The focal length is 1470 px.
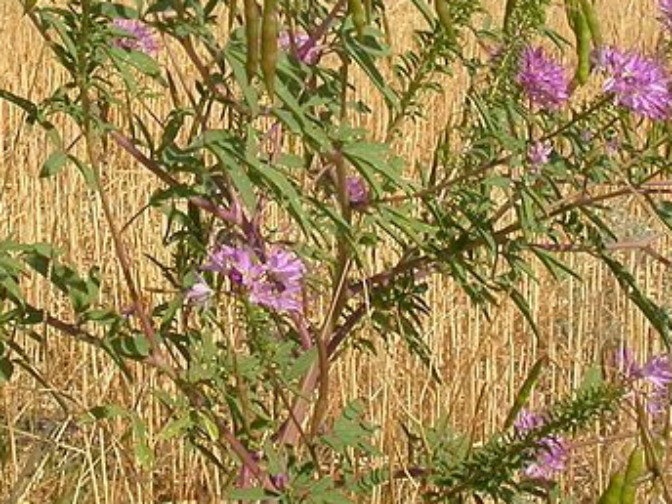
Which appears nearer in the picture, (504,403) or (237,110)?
(237,110)

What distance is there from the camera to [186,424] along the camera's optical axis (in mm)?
1622

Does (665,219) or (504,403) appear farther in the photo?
(504,403)

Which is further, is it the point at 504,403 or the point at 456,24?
the point at 504,403

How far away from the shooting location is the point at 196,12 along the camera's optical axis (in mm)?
1432

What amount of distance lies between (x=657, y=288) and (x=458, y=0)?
9.04ft

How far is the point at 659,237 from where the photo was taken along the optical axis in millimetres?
4727

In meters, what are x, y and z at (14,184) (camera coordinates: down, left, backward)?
(-0.21, 1.02, -4.61)

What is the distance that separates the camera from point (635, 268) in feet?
14.3

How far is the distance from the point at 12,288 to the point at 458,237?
495 mm

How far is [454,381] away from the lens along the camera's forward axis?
10.9 ft

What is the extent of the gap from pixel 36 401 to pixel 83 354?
0.19 meters

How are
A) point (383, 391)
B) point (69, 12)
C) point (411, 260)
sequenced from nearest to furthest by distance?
point (69, 12) < point (411, 260) < point (383, 391)

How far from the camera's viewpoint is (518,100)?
1699 millimetres

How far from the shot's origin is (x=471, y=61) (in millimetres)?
1716

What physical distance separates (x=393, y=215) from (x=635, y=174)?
37cm

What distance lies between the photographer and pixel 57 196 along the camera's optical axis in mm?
4230

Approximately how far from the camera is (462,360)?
337 centimetres

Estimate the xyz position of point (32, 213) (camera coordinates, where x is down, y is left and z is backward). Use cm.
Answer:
(-11, 86, -410)

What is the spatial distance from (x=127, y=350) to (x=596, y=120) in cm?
62

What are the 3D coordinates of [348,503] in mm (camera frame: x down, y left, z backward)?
(273, -13, -1630)

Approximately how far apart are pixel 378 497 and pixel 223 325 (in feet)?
3.91

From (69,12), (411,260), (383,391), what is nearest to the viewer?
(69,12)
